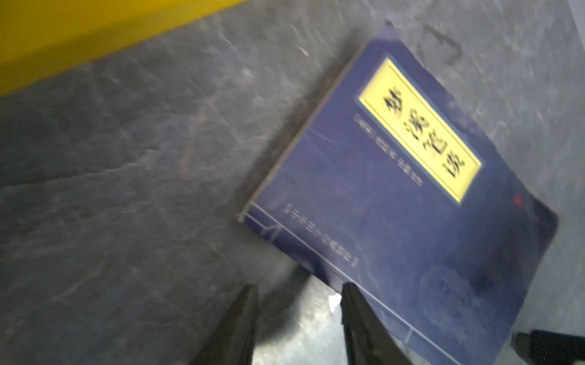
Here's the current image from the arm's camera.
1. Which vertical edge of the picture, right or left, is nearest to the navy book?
Right.
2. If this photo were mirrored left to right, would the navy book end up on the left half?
Yes.
